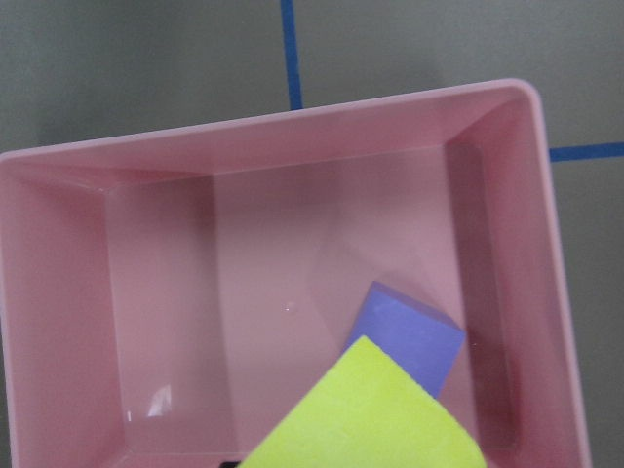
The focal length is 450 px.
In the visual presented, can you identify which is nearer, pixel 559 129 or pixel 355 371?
pixel 355 371

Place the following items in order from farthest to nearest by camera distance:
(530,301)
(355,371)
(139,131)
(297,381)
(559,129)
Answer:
(139,131)
(297,381)
(559,129)
(530,301)
(355,371)

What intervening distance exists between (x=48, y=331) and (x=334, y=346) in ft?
0.694

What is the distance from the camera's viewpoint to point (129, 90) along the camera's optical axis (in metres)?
0.384

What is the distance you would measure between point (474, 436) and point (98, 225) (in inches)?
13.50

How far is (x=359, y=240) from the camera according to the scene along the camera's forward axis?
1.133ft

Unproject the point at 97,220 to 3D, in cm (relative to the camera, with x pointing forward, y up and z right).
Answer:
(38.4, 1.0, -18.3)

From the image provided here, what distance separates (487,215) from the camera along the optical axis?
0.327 meters

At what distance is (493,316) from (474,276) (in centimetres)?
3.2

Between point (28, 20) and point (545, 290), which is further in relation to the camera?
point (28, 20)

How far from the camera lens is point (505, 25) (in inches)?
12.90

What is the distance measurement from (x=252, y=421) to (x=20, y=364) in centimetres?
17.1

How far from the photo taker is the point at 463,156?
13.04 inches

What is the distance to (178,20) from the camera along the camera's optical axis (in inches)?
14.78

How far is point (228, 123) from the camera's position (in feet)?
0.814

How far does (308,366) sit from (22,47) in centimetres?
37.9

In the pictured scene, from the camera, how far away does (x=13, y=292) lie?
303 millimetres

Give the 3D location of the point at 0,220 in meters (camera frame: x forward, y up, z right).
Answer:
(0.301, 0.008, -0.209)

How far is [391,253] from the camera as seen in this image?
13.42 inches

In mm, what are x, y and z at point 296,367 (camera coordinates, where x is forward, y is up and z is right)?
(354, -106, -12)

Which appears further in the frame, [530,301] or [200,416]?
[200,416]

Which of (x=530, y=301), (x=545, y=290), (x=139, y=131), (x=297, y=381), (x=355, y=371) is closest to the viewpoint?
(x=355, y=371)
